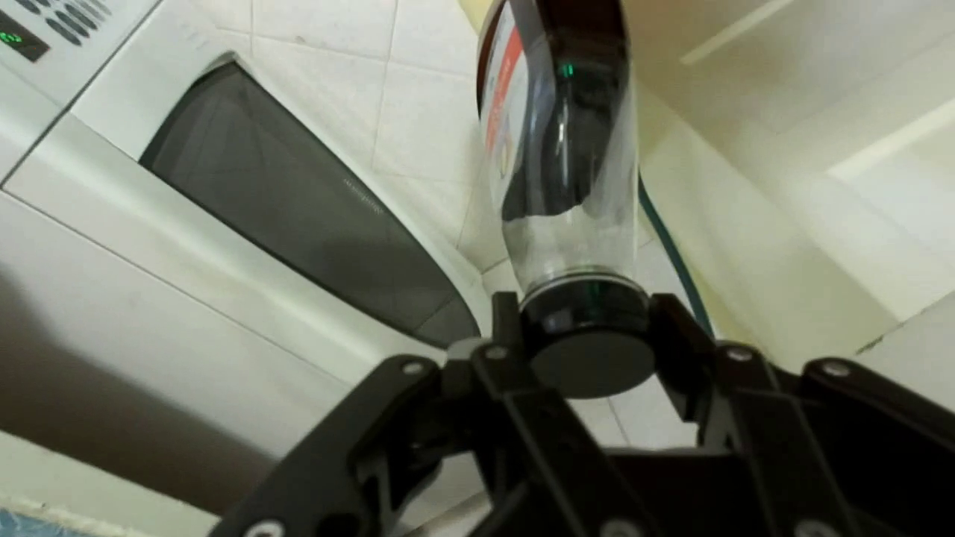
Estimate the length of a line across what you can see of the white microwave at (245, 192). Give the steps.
Actual size ≈ 26.5 cm
Opposite edges: (245, 58), (245, 441)
Size in pixels = 441 - 58 = 383 px
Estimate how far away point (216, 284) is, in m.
0.284
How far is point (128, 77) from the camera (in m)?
0.263
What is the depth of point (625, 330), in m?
0.146
